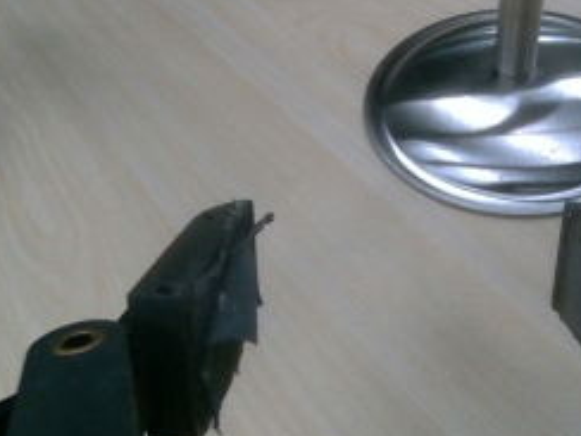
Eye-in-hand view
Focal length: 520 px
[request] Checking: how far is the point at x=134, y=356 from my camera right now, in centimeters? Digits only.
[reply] 7.3
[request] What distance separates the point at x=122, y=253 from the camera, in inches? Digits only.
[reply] 9.7
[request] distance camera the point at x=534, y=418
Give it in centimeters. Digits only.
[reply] 16.3
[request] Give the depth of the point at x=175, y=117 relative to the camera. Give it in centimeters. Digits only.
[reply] 29.5
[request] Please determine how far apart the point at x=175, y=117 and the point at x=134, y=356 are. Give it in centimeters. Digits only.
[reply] 23.8
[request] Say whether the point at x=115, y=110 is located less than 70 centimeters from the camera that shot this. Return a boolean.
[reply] true
